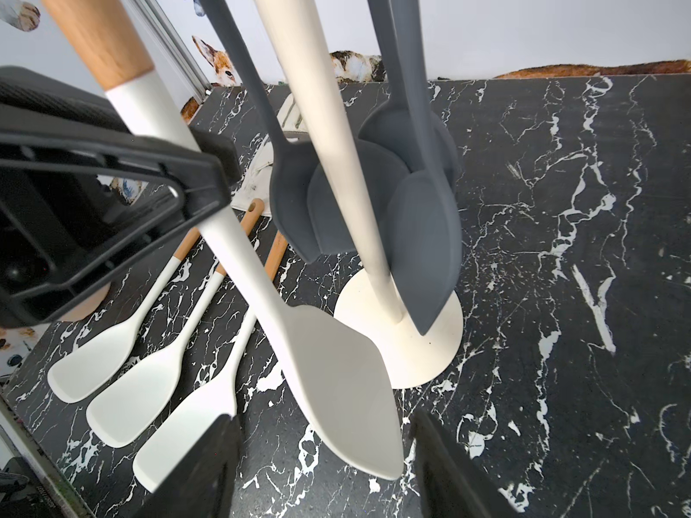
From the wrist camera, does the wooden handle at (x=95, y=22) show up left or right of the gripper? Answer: left
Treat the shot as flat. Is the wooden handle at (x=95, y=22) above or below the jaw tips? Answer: above
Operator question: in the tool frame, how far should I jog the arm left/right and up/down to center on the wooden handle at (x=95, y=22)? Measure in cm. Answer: 5.5 centimetres left; 10.4 centimetres up
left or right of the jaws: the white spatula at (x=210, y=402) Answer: left
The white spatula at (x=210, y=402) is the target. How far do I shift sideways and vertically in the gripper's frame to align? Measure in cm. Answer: 13.8 centimetres left; 20.1 centimetres down
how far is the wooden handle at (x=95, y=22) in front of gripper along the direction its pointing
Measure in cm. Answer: 2.1 centimetres
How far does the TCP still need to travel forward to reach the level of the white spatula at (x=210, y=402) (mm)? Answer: 173 millimetres
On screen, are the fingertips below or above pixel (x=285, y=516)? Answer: above
